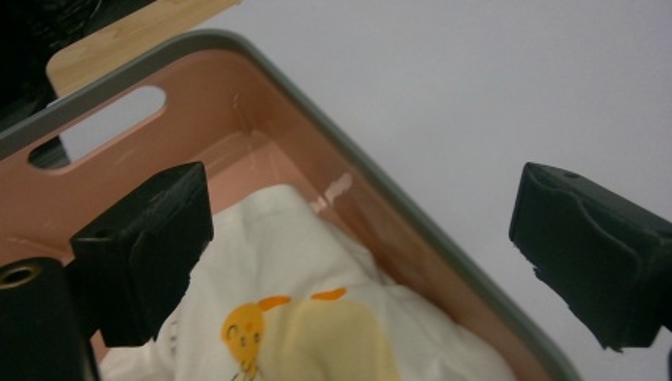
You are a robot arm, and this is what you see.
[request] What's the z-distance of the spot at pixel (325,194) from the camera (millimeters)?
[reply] It's about 233 millimeters away.
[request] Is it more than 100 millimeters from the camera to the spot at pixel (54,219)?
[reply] yes
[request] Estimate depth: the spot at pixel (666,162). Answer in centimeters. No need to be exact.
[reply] I'd say 24 centimeters.
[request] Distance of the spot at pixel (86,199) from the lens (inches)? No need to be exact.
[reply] Roughly 9 inches from the viewpoint.
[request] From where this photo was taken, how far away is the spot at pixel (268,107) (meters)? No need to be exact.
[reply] I'd say 0.23 meters.
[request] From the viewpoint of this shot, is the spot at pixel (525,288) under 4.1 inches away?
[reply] no
